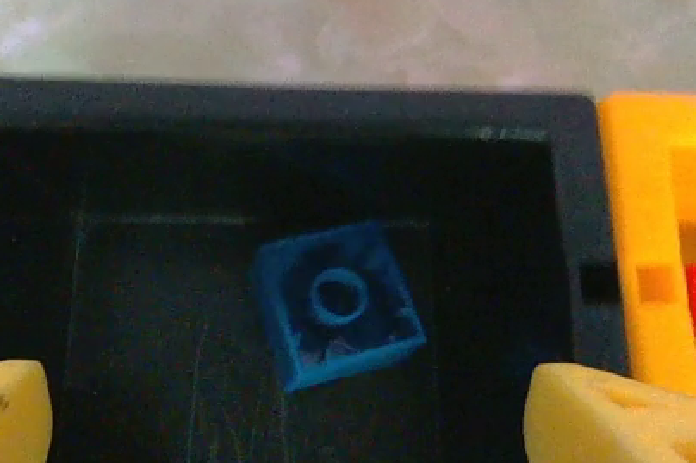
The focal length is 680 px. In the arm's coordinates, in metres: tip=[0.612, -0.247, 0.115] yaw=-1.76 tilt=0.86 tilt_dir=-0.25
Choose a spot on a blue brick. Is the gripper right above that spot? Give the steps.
Blue brick: at (338, 302)
Spot straight below the gripper: (262, 368)
Offset right in the image ≈ 0.017 m
Offset up in the image ≈ 0.016 m
Image right, in the arm's axes = (cos(yaw), sin(yaw)) = (cos(-1.76), sin(-1.76)) = (-0.188, -0.982)
Image up, in the arm's axes = (-sin(yaw), cos(yaw)) = (0.982, -0.188)
Move = offset right × image right + offset up × image up = 0.017 × (-0.188, -0.982) + 0.016 × (0.982, -0.188) = (0.013, -0.020) m
Goal = tip + move = (0.612, -0.247) + (0.013, -0.020) = (0.625, -0.267) m
Length of the move = √(0.013² + (-0.020)²) = 0.024 m
Lined up (within 0.02 m)? 0.024 ≥ 0.02, so no
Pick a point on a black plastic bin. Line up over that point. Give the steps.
Black plastic bin: at (245, 105)
Spot straight below the gripper: (262, 368)
Offset right in the image ≈ -0.007 m
Offset up in the image ≈ 0.041 m
Image right, in the arm's axes = (cos(yaw), sin(yaw)) = (cos(-1.76), sin(-1.76)) = (-0.188, -0.982)
Image up, in the arm's axes = (-sin(yaw), cos(yaw)) = (0.982, -0.188)
Move = offset right × image right + offset up × image up = -0.007 × (-0.188, -0.982) + 0.041 × (0.982, -0.188) = (0.042, -0.001) m
Goal = tip + move = (0.612, -0.247) + (0.042, -0.001) = (0.654, -0.248) m
Length of the move = √(0.042² + (-0.001)²) = 0.042 m
Lined up before the move (within 0.02 m)? 0.042 ≥ 0.02, so no
